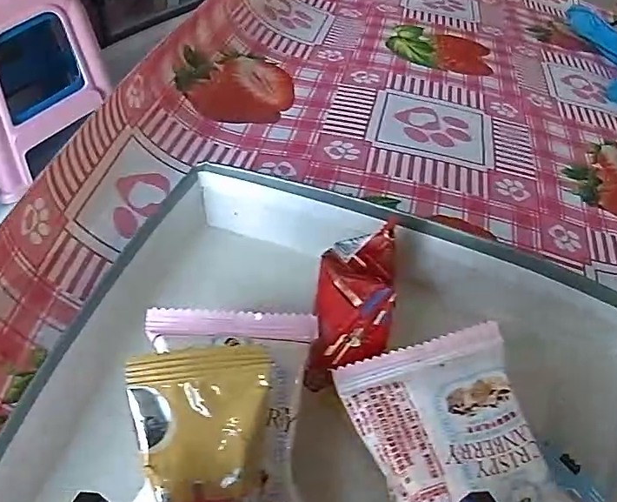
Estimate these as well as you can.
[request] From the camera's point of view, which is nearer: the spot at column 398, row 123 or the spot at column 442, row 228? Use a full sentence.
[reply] Looking at the spot at column 398, row 123 and the spot at column 442, row 228, what sits nearer the lens is the spot at column 442, row 228.
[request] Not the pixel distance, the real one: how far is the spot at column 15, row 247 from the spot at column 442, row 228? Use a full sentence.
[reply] Between the spot at column 15, row 247 and the spot at column 442, row 228, the distance is 169 mm.
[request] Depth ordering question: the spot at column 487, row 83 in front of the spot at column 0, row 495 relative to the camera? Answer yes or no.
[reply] no
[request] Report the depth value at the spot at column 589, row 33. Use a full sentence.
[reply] The distance from the camera to the spot at column 589, row 33 is 447 mm.
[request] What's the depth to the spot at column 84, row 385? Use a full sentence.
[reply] The distance from the camera to the spot at column 84, row 385 is 179 mm.
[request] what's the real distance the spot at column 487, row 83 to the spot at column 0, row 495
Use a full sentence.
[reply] The straight-line distance between the spot at column 487, row 83 and the spot at column 0, row 495 is 383 mm.
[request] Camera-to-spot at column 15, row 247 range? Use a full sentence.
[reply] The distance between the camera and the spot at column 15, row 247 comes out to 188 mm.
